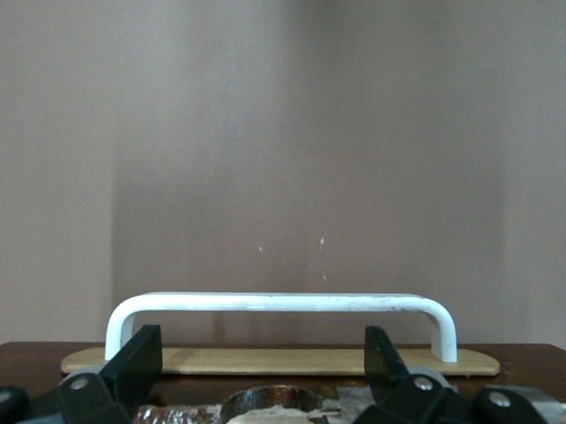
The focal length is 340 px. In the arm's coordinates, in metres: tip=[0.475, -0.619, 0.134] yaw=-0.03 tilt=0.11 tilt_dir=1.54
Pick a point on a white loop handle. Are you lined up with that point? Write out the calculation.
White loop handle: pixel (256, 302)
Going straight down, the gripper lands at: (274, 288)
Error right in the image: about -0.004 m
Error up in the image: about 0.016 m (measured parallel to the ground, though from here the point appears below the landing spot)
Image right, in the arm's axes = (cos(yaw), sin(yaw)) = (cos(-0.03), sin(-0.03)) = (1.000, -0.030)
Image up, in the arm's axes = (-sin(yaw), cos(yaw)) = (0.030, 1.000)
Move = error right * image right + error up * image up = -0.004 * (1.000, -0.030) + 0.016 * (0.030, 1.000) = (-0.004, 0.016) m
New position = tip + move = (0.475, -0.619) + (-0.004, 0.016) = (0.471, -0.603) m
Distance to move = sqrt((-0.004)^2 + 0.016^2) = 0.016 m
Lined up (within 0.02 m)? 0.016 < 0.02, so yes
